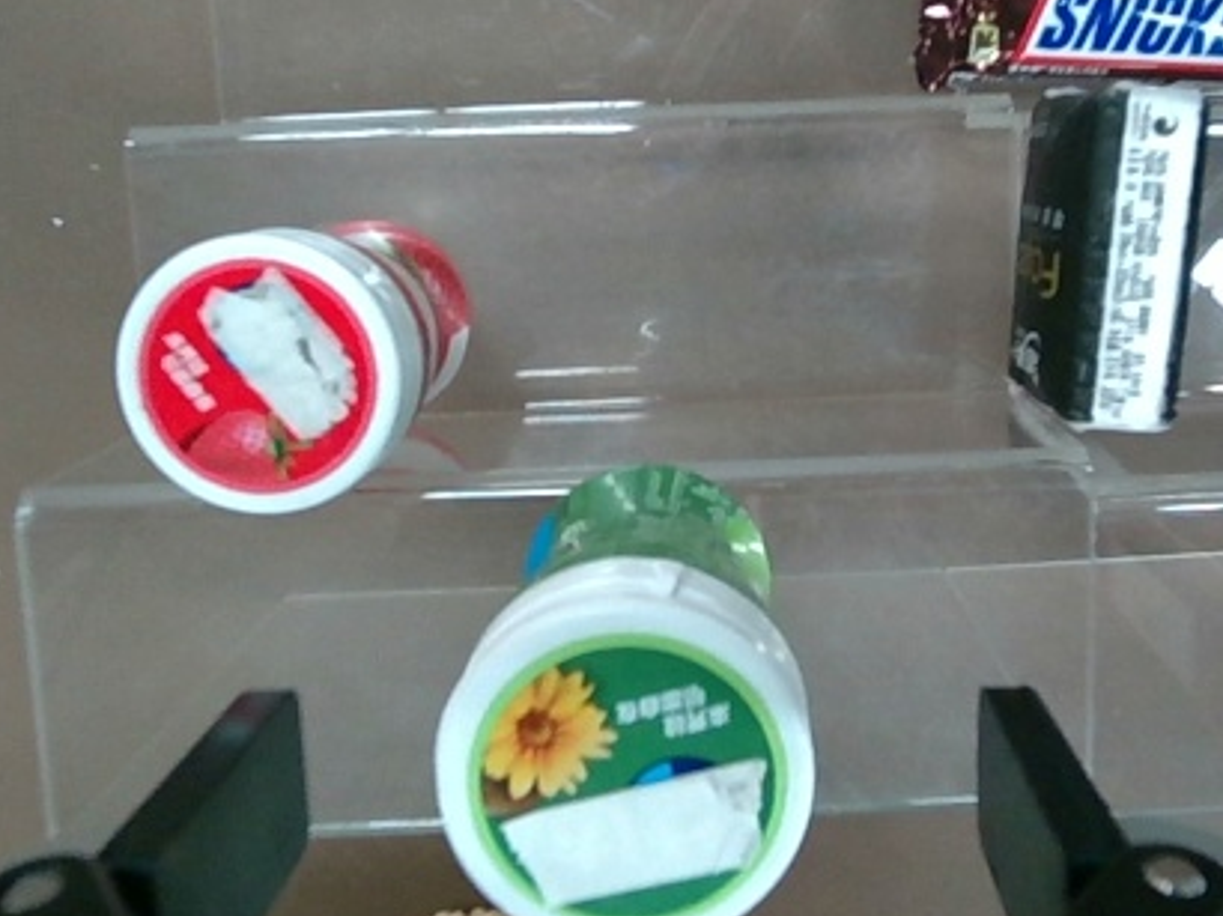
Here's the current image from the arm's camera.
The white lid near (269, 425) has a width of 5.7 cm.
